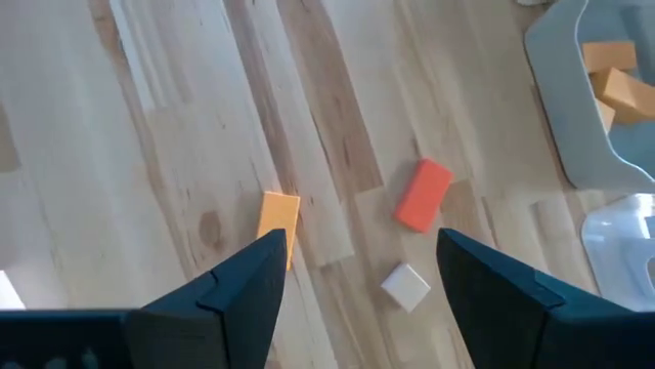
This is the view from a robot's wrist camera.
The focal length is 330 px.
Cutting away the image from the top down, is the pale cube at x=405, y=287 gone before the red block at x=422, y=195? no
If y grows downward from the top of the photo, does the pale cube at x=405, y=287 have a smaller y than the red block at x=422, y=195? no
